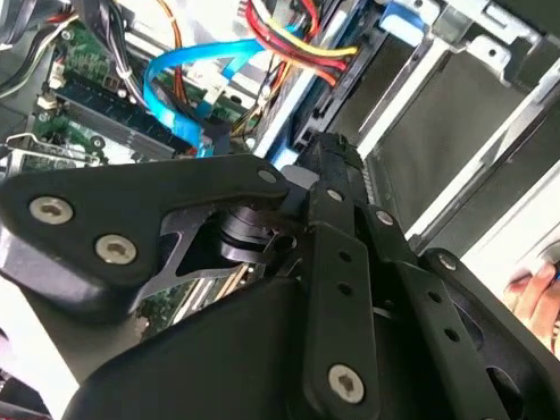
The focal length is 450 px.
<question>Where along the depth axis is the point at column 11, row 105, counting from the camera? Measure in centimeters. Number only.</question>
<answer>36.2</answer>
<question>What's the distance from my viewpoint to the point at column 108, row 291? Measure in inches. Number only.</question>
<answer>2.6</answer>
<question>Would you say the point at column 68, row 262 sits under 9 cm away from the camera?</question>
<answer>yes</answer>
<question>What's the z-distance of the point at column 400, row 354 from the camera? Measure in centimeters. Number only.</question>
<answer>8.3</answer>
